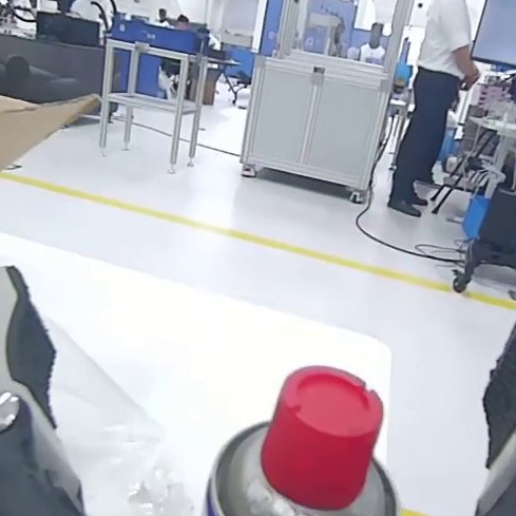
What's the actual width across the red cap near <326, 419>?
About 30 mm
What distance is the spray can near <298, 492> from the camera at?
About 140 mm
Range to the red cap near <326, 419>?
About 139 mm
